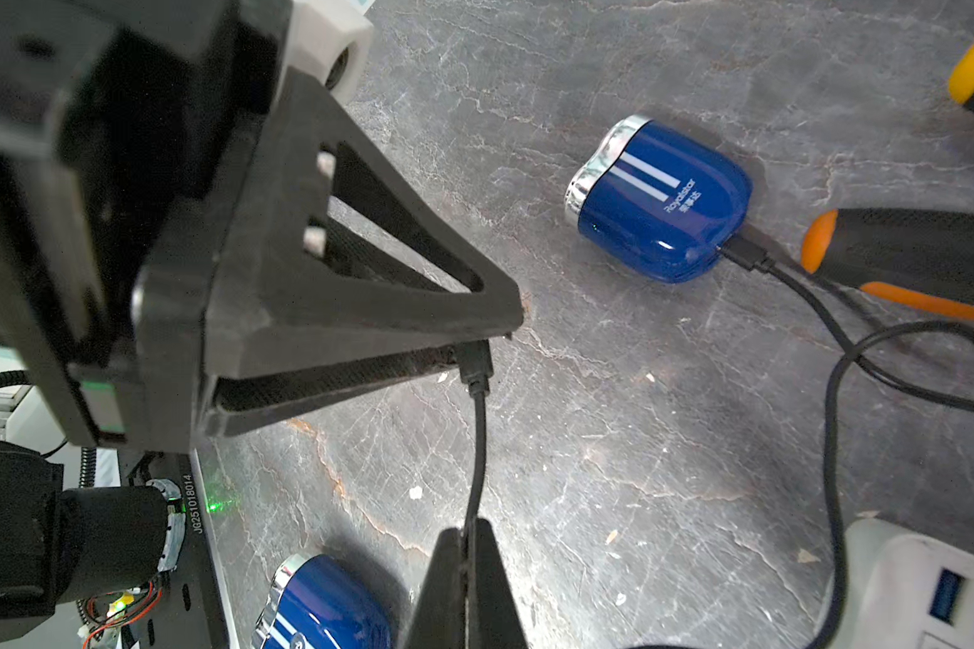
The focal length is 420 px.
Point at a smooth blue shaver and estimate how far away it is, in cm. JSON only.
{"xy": [657, 197], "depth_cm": 17.4}
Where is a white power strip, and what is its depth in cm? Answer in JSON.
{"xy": [954, 638], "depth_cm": 11.0}
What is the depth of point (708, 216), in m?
0.166
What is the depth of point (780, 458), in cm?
15.9
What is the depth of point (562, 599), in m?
0.181
